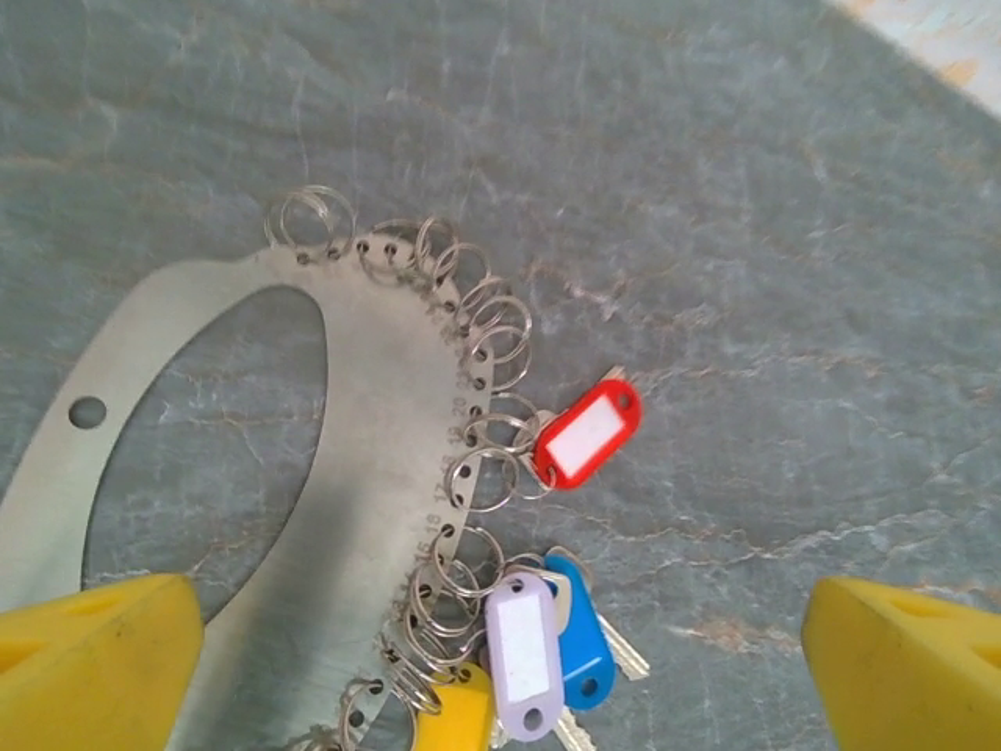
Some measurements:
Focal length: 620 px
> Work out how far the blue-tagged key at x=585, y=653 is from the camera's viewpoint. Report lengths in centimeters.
19.3 cm
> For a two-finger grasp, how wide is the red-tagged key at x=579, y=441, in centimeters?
2.1 cm
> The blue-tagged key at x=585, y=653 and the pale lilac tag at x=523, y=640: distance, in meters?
0.024 m
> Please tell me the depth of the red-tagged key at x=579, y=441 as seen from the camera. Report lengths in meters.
0.209 m
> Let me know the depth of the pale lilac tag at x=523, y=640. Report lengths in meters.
0.183 m
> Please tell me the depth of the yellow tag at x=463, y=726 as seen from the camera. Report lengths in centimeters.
18.0 cm
